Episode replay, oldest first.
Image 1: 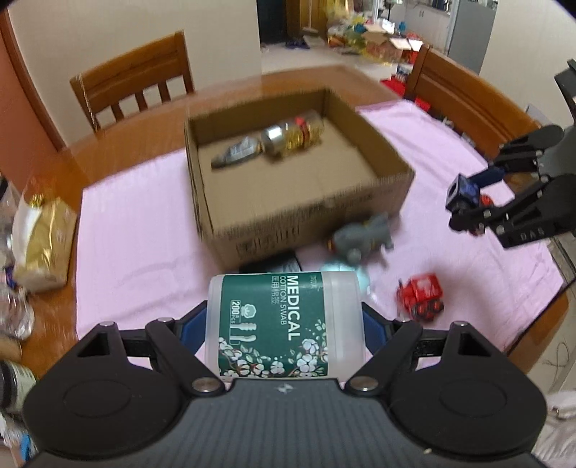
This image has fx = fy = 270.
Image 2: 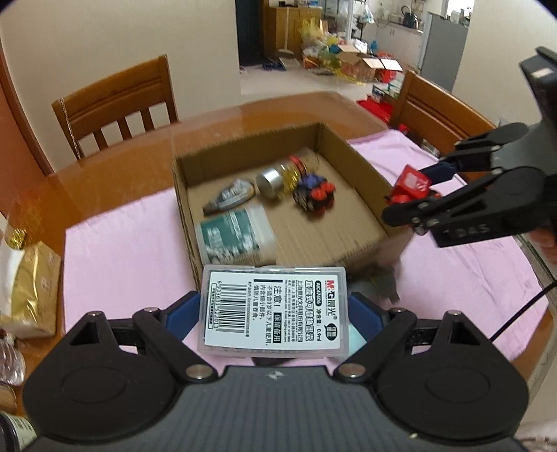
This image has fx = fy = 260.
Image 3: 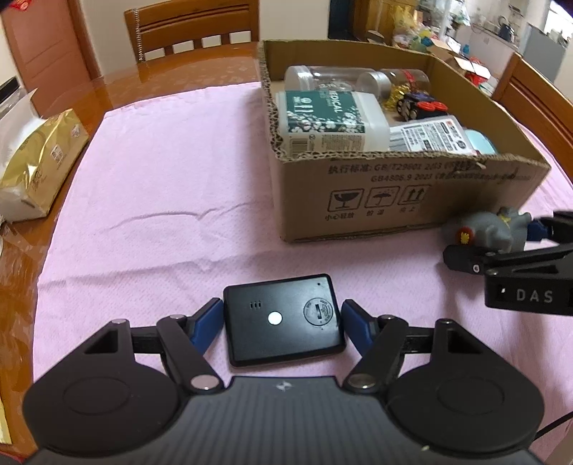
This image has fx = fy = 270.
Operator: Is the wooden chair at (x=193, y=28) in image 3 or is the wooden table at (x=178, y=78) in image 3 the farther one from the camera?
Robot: The wooden chair
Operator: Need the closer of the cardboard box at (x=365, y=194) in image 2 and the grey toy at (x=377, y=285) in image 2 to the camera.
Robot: The grey toy
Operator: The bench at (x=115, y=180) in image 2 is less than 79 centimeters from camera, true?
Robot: Yep
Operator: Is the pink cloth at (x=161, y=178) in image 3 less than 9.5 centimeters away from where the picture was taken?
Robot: Nope
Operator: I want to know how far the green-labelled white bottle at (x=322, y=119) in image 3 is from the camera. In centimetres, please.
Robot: 17.2 centimeters
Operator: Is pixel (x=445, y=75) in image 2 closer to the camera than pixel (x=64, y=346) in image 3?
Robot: Nope
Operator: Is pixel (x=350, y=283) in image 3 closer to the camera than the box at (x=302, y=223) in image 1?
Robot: Yep
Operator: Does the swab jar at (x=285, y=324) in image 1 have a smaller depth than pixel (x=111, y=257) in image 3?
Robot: Yep
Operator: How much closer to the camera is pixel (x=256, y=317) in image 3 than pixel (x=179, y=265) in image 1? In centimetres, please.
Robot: 17.2 centimeters
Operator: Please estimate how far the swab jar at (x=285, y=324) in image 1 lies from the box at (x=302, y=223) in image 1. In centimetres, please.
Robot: 16.6 centimeters
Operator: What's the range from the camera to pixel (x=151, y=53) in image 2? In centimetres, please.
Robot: 137.3 centimeters
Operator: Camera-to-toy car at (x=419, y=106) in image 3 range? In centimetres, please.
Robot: 21.8 centimeters
